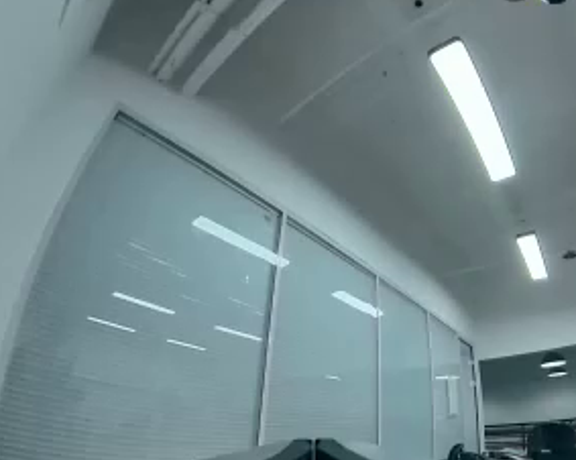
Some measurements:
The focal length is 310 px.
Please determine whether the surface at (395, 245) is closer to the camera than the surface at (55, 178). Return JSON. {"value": false}
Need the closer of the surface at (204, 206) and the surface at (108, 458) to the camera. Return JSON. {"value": "surface at (108, 458)"}
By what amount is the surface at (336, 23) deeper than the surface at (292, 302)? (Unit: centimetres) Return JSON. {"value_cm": 26}
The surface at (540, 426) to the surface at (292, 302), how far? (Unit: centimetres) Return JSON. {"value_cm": 163}
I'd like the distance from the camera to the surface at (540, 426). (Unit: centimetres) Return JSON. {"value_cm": 116}
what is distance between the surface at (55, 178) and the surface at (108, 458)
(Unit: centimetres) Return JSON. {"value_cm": 106}
